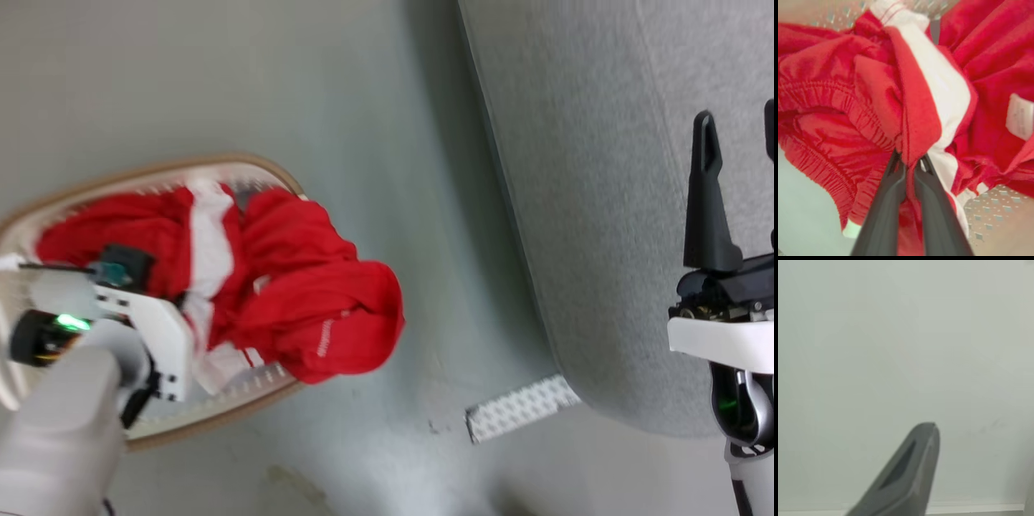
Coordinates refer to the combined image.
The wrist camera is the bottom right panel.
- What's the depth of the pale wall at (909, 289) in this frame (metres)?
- approximately 0.471 metres
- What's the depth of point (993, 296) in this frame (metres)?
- approximately 0.454 metres
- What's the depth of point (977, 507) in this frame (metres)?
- approximately 0.604 metres
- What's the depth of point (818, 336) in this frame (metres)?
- approximately 0.518 metres
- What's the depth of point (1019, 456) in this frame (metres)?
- approximately 0.550 metres
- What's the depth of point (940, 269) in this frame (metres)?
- approximately 0.454 metres
